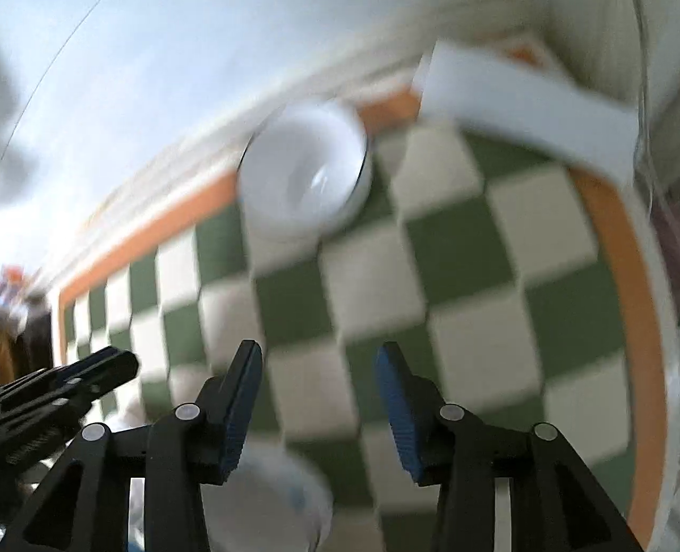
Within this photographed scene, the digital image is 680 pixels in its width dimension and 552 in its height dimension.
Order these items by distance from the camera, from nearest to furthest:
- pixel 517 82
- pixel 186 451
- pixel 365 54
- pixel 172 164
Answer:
pixel 186 451, pixel 517 82, pixel 365 54, pixel 172 164

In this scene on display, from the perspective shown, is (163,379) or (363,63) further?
(163,379)

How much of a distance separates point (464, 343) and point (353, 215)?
0.128 meters

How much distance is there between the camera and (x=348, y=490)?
0.768 feet

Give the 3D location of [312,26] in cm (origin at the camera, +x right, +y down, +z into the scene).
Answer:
(-1.8, -19.4, 20.2)

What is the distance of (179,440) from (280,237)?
230 mm

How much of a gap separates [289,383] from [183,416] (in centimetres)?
19.9

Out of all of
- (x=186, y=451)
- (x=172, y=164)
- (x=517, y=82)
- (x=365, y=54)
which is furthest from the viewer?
(x=172, y=164)

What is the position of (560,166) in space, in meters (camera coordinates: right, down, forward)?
(0.169, -0.080, 0.198)

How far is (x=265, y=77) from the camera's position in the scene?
245 mm

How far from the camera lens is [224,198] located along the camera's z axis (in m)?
0.310

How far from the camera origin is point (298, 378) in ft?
0.847

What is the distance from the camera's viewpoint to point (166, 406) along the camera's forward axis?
30.8 centimetres

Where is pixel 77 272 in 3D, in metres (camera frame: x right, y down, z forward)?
(-0.476, -0.003, 0.461)

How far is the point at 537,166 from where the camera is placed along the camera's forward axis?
0.206 meters

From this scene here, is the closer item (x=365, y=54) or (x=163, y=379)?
(x=365, y=54)

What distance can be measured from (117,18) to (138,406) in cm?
41.3

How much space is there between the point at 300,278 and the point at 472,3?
27.6 cm

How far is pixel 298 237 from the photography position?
0.276 meters

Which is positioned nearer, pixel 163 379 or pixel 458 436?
pixel 458 436

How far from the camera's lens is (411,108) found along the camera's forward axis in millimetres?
251

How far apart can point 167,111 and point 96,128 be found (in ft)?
0.256

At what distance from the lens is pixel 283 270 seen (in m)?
0.275
